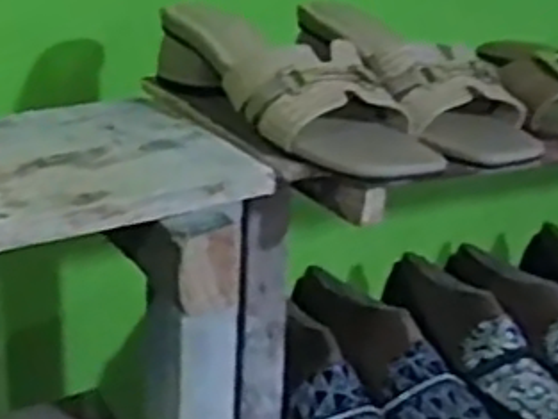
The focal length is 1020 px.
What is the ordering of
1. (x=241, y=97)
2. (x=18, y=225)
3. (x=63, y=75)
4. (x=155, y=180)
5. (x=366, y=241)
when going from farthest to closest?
(x=366, y=241), (x=63, y=75), (x=241, y=97), (x=155, y=180), (x=18, y=225)

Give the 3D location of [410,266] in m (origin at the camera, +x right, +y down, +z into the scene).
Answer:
(0.116, 0.050, 0.916)

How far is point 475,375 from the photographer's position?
2.781ft

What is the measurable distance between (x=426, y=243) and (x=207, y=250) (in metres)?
0.646

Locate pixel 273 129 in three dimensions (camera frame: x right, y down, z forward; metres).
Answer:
(-0.003, -0.047, 0.600)

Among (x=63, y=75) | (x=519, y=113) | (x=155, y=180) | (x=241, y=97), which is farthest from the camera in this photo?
(x=63, y=75)

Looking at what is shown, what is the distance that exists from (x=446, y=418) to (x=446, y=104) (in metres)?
0.244

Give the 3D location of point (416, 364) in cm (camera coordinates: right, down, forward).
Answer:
(10.3, 11.7, 78.8)

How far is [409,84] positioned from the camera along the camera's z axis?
66.6 centimetres

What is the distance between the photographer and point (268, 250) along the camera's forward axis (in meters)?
0.688

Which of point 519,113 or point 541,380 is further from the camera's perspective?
point 541,380

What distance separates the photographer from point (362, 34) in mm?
746

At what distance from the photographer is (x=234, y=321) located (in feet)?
2.178

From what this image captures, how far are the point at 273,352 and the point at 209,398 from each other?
5.9 cm

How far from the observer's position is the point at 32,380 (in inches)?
36.41

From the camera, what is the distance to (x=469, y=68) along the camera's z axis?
68.0 centimetres

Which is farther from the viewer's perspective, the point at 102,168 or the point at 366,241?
the point at 366,241

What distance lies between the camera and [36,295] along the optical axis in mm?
910

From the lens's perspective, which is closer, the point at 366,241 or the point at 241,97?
the point at 241,97

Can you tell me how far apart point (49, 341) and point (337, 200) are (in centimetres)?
40.2

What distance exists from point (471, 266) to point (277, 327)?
295 mm

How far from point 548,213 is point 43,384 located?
619 millimetres

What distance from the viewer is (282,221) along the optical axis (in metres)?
0.677
